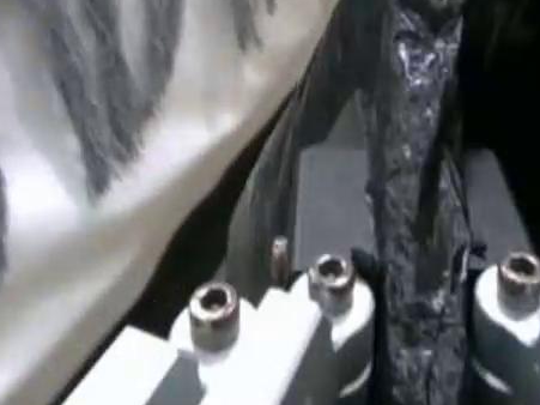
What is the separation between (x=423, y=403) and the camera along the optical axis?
0.301ft

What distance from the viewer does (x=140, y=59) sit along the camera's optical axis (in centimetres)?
31.5

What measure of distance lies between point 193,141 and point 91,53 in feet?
0.24

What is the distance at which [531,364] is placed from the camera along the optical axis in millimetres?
85

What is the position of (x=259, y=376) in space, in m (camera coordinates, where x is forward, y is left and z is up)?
(0.078, 0.001, -0.017)

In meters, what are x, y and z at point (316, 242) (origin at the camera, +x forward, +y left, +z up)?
(0.101, -0.008, -0.005)

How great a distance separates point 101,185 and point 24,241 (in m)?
0.04

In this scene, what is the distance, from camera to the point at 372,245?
0.327 ft

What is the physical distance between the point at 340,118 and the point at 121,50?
0.683 feet

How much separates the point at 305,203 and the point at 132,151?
0.22 meters

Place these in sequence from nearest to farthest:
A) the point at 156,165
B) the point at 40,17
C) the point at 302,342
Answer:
the point at 302,342 → the point at 40,17 → the point at 156,165

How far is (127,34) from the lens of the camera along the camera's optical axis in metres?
0.31

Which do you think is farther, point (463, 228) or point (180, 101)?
point (180, 101)

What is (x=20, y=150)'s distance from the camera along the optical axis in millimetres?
265

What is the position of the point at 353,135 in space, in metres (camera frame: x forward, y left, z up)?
(0.119, -0.018, 0.010)

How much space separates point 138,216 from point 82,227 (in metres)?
0.04

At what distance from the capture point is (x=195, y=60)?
345mm

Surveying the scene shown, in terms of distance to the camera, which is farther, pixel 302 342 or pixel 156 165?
pixel 156 165

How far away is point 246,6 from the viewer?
1.221 ft

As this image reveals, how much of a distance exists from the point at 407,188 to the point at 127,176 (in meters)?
0.23

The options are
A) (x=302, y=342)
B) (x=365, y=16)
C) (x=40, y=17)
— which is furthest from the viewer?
(x=40, y=17)

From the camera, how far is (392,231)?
9.8cm
